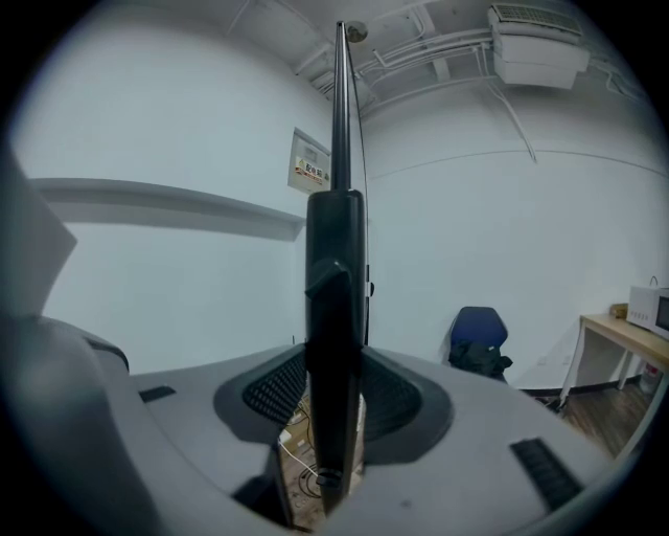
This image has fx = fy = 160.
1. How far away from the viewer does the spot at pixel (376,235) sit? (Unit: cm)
Approximately 163.5 centimetres.
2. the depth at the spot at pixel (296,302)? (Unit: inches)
Approximately 47.3 inches.
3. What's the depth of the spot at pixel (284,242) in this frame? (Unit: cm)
Approximately 116.2 centimetres.
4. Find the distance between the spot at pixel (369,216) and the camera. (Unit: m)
Approximately 1.684 metres.
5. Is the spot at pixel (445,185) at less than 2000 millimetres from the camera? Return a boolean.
True
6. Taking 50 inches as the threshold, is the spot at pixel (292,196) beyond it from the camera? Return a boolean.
False
